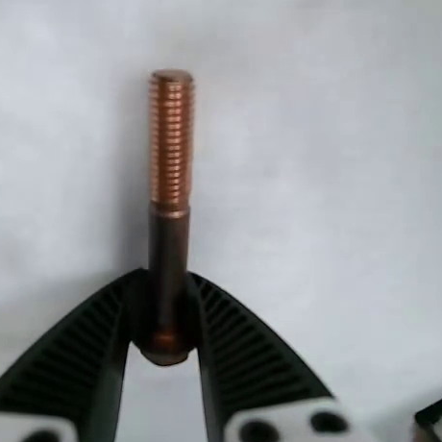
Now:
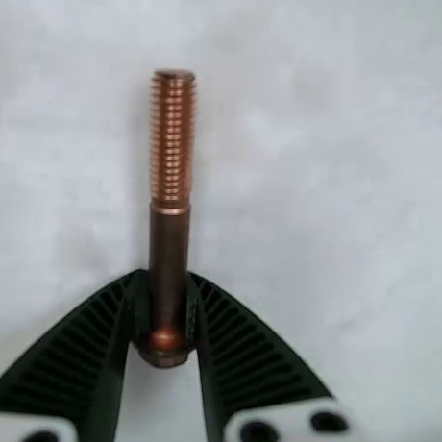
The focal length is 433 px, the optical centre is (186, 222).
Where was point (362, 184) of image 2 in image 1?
[267, 238]
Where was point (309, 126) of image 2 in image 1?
[241, 177]
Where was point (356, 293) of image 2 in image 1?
hidden
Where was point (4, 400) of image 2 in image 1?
on the gripper
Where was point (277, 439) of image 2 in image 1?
on the gripper
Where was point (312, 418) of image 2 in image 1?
on the gripper
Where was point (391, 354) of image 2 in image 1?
hidden
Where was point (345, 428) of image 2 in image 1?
on the gripper
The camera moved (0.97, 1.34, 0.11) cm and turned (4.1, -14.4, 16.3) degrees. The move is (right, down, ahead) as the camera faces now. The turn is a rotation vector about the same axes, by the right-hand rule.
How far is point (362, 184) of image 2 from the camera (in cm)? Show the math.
In image 1: (267, 238)
Lens distortion: small
With the camera's turn undone = (267, 238) rotated by (-4.1, 14.4, -16.3) degrees = (393, 230)
Parallax in y = 230 − 184 = 46 px
Pixels from centre = 230 − 222 = 8 px
Depth = (focal length × move down − pixels from centre × move ahead) ÷ parallax = (433 × 1.34 − 8 × 0.11) ÷ 46 = (580.22 − 0.88) ÷ 46 = 579.34 ÷ 46 = 12.6 cm
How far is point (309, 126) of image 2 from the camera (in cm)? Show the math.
In image 1: (241, 177)
Lens distortion: small
With the camera's turn undone = (241, 177) rotated by (-4.1, 14.4, -16.3) degrees = (344, 176)
Parallax in y = 176 − 126 = 50 px
Pixels from centre = 176 − 222 = -46 px
Depth = (focal length × move down − pixels from centre × move ahead) ÷ parallax = (433 × 1.34 − (-46) × 0.11) ÷ 50 = (580.22 − (-5.06)) ÷ 50 = 585.28 ÷ 50 = 11.7 cm
